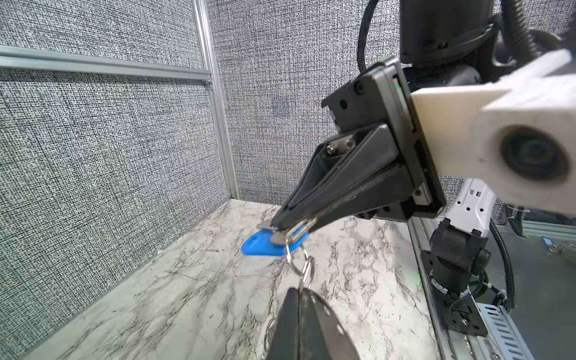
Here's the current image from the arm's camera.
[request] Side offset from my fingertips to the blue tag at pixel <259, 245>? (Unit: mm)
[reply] left 20 mm
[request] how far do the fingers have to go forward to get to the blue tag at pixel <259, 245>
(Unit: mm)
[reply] approximately 28 mm
